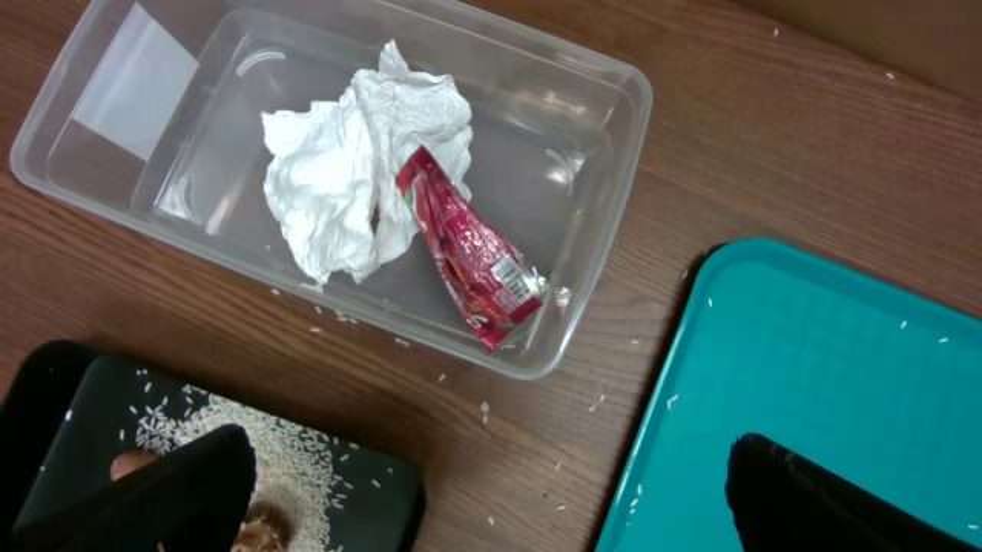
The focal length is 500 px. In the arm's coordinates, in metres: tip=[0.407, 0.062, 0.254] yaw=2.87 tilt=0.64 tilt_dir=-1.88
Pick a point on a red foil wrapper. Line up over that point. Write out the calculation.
Red foil wrapper: pixel (496, 289)
Where the gripper would land: (481, 394)
Error right in the picture ~ 0.009 m
Error up in the picture ~ 0.072 m
Picture right, in the arm's axes = (cos(yaw), sin(yaw)) = (cos(2.87), sin(2.87)) = (-0.963, 0.268)
Picture up, in the arm's axes = (-sin(yaw), cos(yaw)) = (-0.268, -0.963)
Move = error right * picture right + error up * picture up = 0.009 * (-0.963, 0.268) + 0.072 * (-0.268, -0.963) = (-0.028, -0.067) m
Goal = tip + move = (0.407, 0.062) + (-0.028, -0.067) = (0.379, -0.005) m
Length of the move = sqrt((-0.028)**2 + (-0.067)**2) = 0.073 m
Already lined up (within 0.02 m)? 0.073 >= 0.02, so no
